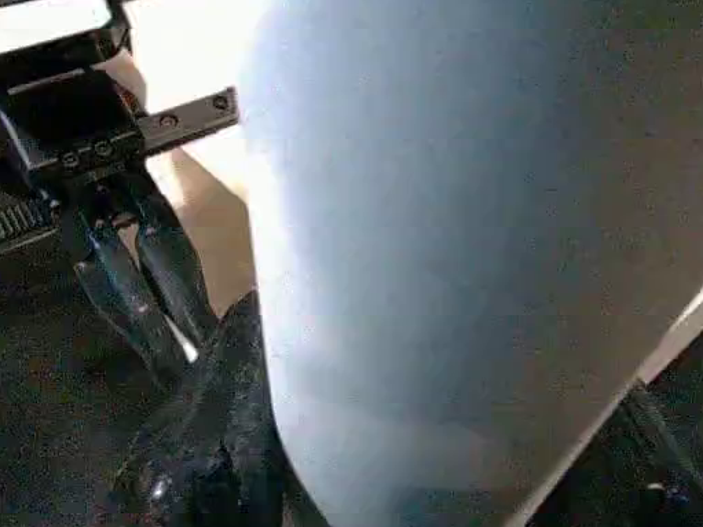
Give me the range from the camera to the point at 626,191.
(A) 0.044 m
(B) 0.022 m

A

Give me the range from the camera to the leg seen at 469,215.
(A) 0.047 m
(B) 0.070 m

A

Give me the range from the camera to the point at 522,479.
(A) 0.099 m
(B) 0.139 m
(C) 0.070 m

C

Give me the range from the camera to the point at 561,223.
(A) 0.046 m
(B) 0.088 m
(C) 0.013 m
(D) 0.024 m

A

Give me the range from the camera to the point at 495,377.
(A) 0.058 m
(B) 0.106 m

A

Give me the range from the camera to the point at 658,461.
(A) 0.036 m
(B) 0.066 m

B

